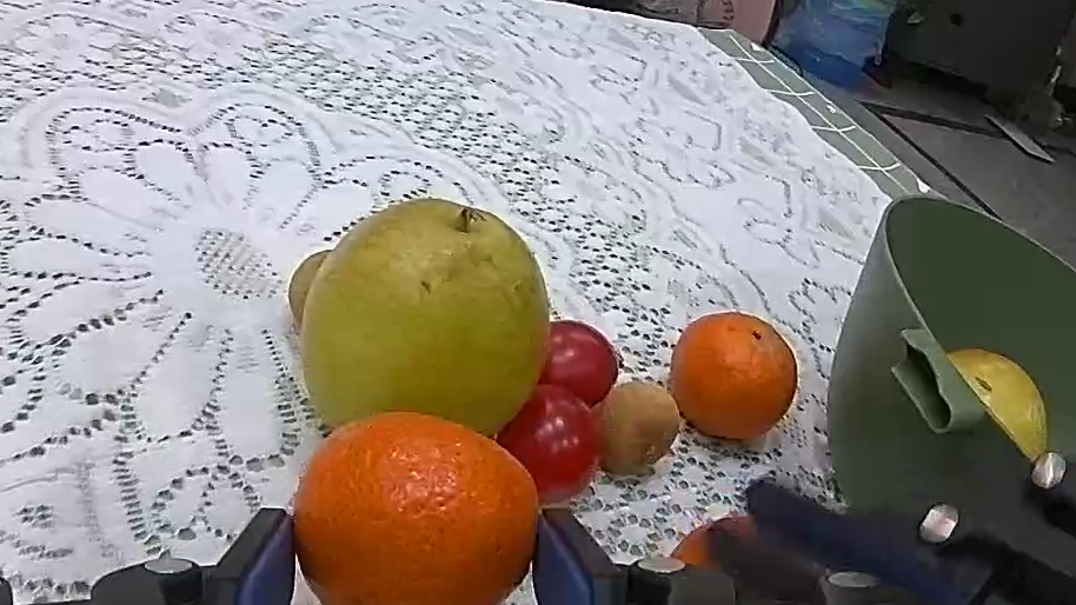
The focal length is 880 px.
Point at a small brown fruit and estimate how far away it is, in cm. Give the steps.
Location: (637, 419)
Edges: (638, 381), (638, 473)
Apparent size = 473 − 381 = 92 px
Actual size ≈ 2.7 cm
Depth = focal length × actual size / apparent size = 880 × 2.7 / 92 = 25.8 cm
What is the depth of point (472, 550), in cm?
14.4
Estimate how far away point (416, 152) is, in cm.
37.3
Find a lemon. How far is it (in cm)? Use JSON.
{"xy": [996, 377], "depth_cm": 26.2}
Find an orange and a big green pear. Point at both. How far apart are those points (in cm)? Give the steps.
Orange: at (414, 514), depth ≈ 14.3 cm
Big green pear: at (427, 307), depth ≈ 20.1 cm
Gap in the image plane ≈ 3.5 cm
Depth gap = 20.1 − 14.3 = 5.8 cm
Straight-line distance = √(gap in the image plane² + depth gap²) = √(3.5² + 5.8²) = 6.8 cm
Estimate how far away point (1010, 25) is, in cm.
253.7
